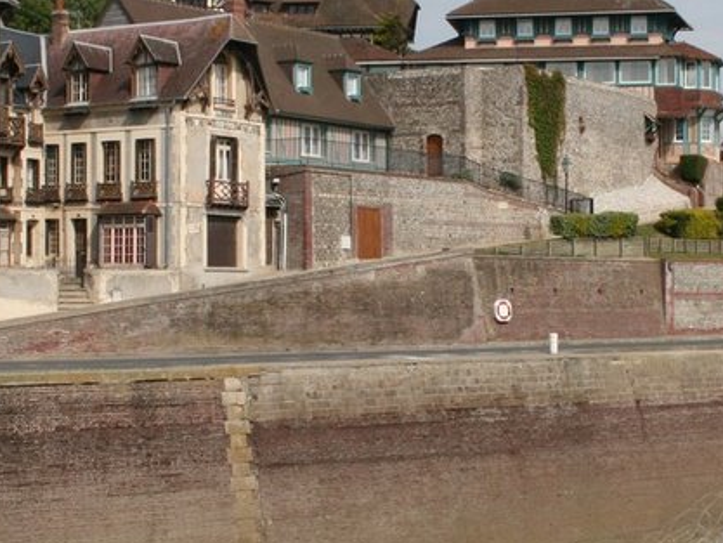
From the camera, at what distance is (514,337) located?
41370mm

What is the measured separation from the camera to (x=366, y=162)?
52544 mm

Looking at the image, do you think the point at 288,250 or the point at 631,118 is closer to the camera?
the point at 288,250

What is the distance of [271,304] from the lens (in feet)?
120

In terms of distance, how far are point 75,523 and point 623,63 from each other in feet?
158

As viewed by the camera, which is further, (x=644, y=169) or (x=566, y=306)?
(x=644, y=169)

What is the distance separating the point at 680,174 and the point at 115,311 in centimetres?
3786

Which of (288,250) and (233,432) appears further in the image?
(288,250)

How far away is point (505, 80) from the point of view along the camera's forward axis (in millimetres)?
54923

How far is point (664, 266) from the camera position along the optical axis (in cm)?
4611

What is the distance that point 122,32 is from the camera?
46.3 meters

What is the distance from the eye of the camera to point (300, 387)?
1086 inches

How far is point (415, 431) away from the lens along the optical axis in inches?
1130

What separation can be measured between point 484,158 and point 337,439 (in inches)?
1114

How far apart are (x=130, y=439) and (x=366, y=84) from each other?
31.1 metres

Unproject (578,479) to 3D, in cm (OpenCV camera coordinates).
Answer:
(434, 417, 3050)

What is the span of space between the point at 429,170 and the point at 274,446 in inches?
1129

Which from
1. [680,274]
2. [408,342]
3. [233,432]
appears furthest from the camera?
[680,274]

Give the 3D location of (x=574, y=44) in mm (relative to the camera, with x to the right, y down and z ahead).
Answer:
(9693, -10319, 69320)

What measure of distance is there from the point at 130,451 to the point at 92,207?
19.0m

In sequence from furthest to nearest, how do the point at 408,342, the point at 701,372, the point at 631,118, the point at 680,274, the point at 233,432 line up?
the point at 631,118, the point at 680,274, the point at 408,342, the point at 701,372, the point at 233,432

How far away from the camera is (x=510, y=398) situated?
1190 inches

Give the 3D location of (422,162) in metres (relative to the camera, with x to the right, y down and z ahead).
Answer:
(2.17, -3.90, 54.59)
